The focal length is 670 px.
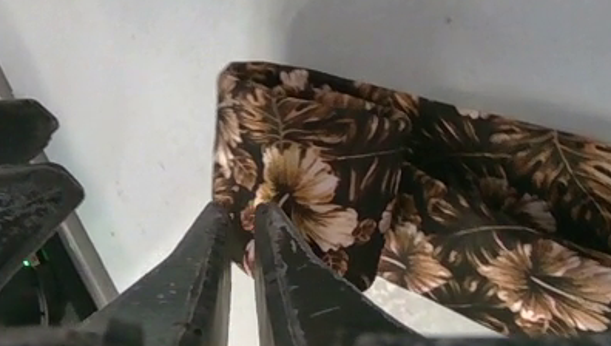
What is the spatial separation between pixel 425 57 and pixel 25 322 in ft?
0.833

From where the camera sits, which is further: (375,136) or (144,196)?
(144,196)

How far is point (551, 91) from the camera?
147mm

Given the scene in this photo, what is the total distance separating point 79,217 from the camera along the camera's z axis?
31.4 cm

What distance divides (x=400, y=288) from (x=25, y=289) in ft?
0.708

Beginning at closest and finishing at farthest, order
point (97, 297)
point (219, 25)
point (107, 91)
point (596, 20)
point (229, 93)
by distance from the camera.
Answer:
1. point (97, 297)
2. point (596, 20)
3. point (229, 93)
4. point (219, 25)
5. point (107, 91)

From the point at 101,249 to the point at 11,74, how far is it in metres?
0.100

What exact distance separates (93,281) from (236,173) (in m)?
0.192

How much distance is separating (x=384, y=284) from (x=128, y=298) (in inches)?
4.67

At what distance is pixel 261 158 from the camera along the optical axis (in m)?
0.147

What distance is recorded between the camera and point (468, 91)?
0.160 m

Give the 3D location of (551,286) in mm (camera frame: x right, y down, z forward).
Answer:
(50, 23, 142)

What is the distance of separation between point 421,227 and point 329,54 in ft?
0.176

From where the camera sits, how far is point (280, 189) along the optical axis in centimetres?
14.6

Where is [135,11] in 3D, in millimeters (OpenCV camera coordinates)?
(-63, -59, 237)

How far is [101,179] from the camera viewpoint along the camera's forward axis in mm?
290

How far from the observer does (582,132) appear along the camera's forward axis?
145 millimetres

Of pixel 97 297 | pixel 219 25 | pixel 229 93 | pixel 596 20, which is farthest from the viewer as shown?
pixel 219 25

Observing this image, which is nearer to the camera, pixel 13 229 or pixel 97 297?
pixel 97 297

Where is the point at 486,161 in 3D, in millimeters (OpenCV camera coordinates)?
(41, -3, 157)

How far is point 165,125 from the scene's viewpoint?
24.5 cm

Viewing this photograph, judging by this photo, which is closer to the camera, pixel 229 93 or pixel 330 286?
pixel 330 286

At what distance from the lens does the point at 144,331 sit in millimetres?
77
